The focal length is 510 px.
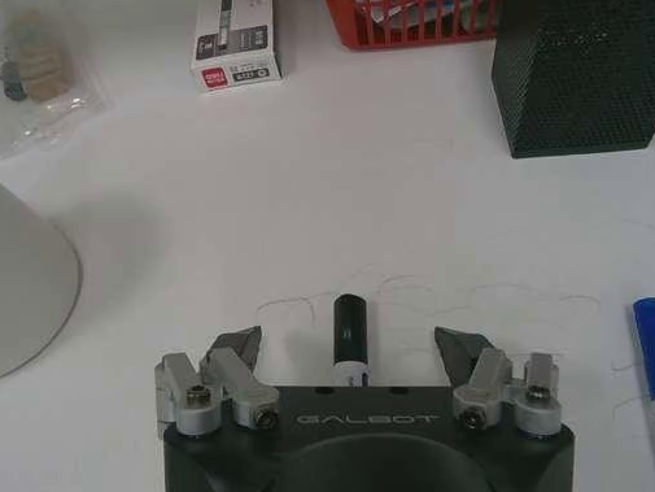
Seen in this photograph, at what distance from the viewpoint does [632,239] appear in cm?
24.5

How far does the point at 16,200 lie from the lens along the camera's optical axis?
245 millimetres

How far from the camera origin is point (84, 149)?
0.336 metres

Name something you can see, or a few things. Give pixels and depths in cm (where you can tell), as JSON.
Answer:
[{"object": "black mesh pen holder", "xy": [603, 40]}, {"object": "pen box", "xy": [238, 20], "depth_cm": 35.1}, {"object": "small plastic bag", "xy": [30, 72], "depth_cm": 36.2}, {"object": "dark-capped white marker pen", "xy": [350, 329], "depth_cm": 22.5}]

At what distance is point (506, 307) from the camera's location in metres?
0.237

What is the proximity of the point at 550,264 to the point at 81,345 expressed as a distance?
0.775 feet

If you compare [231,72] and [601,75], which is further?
[231,72]

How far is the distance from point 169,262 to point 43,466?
0.110 m

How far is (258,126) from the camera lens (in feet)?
1.063

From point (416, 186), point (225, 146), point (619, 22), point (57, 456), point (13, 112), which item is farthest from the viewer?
point (13, 112)

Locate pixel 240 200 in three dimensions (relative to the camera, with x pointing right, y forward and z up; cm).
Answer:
(-5.0, 29.3, 2.6)

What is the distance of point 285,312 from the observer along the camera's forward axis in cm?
25.2

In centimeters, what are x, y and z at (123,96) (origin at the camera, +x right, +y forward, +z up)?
(-14.7, 36.0, 10.8)

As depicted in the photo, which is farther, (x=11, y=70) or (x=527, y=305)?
(x=11, y=70)

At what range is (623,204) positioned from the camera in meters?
0.257

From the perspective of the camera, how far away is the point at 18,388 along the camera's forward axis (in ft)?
0.821

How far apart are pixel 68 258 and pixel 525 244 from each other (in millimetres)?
239

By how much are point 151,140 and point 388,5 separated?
175mm
